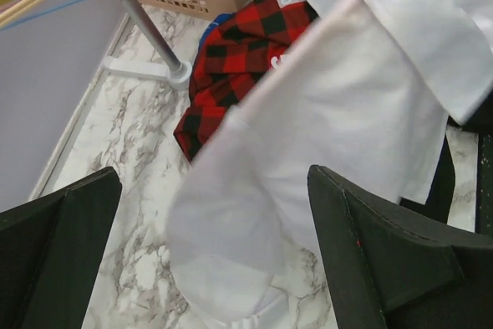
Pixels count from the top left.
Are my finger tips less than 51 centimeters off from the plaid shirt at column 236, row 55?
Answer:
yes
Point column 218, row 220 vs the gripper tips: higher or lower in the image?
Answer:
lower
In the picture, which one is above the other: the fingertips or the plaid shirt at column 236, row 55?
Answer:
the plaid shirt at column 236, row 55
